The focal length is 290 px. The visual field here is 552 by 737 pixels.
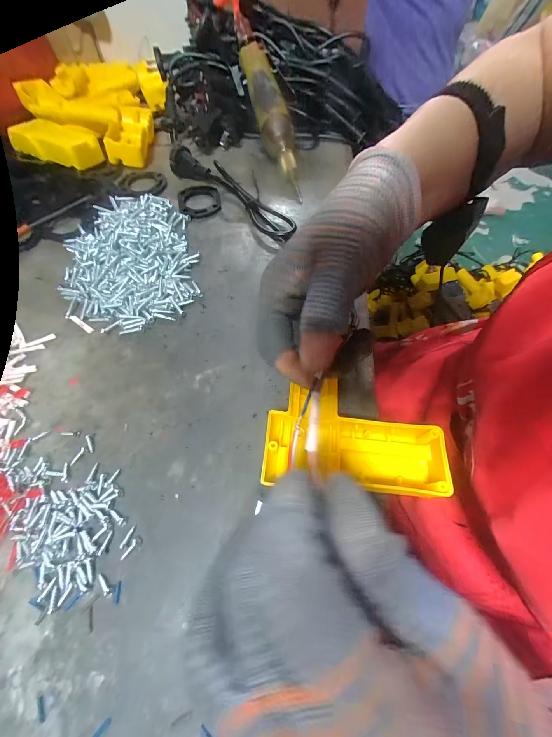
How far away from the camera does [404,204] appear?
16.8 centimetres

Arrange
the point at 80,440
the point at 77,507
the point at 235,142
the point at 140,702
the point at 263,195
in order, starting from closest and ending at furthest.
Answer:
the point at 140,702 → the point at 77,507 → the point at 80,440 → the point at 263,195 → the point at 235,142

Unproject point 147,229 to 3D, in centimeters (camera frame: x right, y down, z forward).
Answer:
(-13.5, -14.5, 30.2)

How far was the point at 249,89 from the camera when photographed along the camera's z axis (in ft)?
1.17

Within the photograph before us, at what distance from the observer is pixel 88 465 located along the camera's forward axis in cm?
20.7

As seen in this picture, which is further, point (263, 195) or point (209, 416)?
point (263, 195)

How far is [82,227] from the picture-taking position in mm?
317

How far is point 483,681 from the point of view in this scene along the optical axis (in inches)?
3.05

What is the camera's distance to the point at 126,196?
34.6 cm

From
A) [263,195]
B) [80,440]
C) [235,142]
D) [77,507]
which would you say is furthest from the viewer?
[235,142]

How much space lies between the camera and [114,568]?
0.581 feet

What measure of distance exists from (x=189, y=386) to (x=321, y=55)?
49.9cm

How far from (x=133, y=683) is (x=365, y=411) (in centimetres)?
21.0

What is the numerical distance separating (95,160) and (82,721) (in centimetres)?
49.5

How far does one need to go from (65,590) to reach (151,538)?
5.2 cm

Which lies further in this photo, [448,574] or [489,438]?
[448,574]

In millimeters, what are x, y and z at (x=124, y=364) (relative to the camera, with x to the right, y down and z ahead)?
(-129, -3, 244)

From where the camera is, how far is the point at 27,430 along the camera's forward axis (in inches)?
8.55

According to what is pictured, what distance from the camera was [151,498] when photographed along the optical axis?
0.20m

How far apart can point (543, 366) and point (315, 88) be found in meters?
0.46

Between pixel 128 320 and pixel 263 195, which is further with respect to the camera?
pixel 263 195

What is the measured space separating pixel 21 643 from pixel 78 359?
7.32 inches

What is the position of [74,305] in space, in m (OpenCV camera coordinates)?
(-0.191, -0.060, 0.272)
